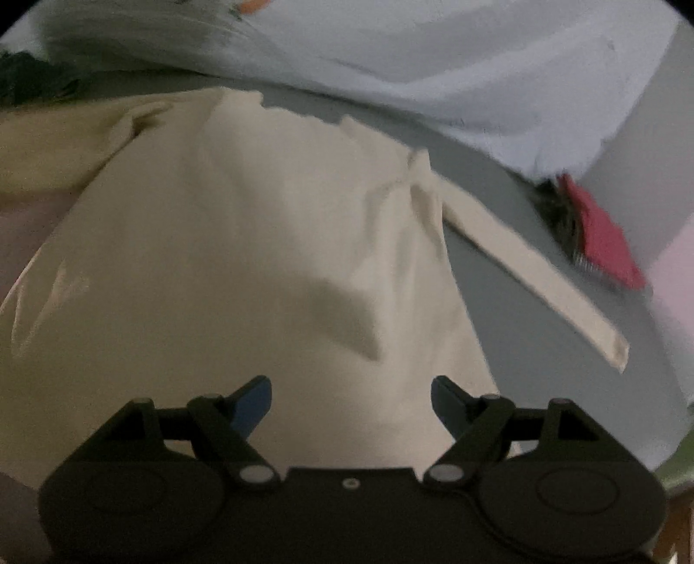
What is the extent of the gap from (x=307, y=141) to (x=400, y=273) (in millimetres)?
222

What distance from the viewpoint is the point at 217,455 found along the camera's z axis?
0.061 metres

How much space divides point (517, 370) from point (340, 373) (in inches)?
6.75

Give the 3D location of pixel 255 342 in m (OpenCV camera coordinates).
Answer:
(-0.063, 0.026, 0.197)

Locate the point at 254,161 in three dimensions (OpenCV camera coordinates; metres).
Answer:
(-0.107, -0.149, 0.308)

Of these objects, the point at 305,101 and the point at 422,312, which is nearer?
the point at 422,312

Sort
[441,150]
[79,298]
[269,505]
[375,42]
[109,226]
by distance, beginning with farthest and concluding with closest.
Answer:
[441,150], [375,42], [109,226], [79,298], [269,505]

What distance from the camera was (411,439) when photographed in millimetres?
193

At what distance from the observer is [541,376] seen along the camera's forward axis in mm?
274

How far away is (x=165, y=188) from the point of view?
24.4 cm

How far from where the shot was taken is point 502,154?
62.2cm

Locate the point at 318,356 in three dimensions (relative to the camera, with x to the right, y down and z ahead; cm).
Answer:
(-2.4, 3.6, 20.7)

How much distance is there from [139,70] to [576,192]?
2.795ft

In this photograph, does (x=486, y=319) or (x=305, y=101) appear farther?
(x=305, y=101)

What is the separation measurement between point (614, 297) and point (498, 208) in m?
0.323

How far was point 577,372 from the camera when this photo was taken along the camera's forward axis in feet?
0.985

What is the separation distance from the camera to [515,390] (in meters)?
0.250

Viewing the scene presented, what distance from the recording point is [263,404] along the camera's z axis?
0.386 feet

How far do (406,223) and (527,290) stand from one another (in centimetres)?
17.3

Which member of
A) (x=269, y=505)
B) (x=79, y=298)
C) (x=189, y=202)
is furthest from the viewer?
(x=189, y=202)

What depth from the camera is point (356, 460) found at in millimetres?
174

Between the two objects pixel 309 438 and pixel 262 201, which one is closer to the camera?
pixel 309 438

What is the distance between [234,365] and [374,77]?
52.2 cm
